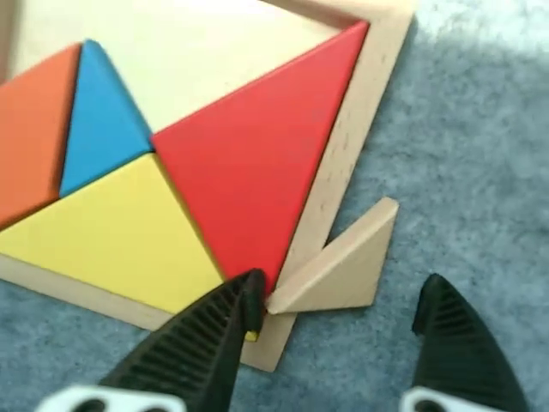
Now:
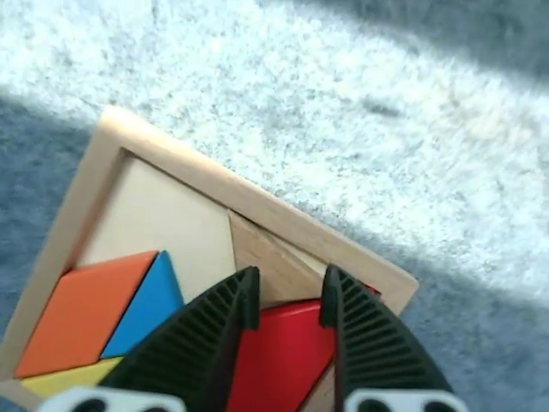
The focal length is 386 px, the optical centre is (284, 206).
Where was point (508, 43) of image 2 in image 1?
out of view
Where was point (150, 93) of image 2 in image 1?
out of view
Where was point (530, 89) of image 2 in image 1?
out of view
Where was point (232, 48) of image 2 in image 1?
out of view
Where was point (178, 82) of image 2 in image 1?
out of view
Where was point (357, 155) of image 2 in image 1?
out of view
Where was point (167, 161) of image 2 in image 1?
out of view
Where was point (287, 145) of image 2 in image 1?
out of view
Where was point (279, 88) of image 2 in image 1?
out of view
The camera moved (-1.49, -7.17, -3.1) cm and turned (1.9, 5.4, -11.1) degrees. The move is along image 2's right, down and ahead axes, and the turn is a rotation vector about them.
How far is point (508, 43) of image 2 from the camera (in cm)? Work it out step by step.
Match in image 1: out of view, so can't triangulate
Depth ≈ 12.5 cm
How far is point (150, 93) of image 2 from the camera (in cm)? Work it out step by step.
Match in image 1: out of view, so can't triangulate
Depth ≈ 13.4 cm
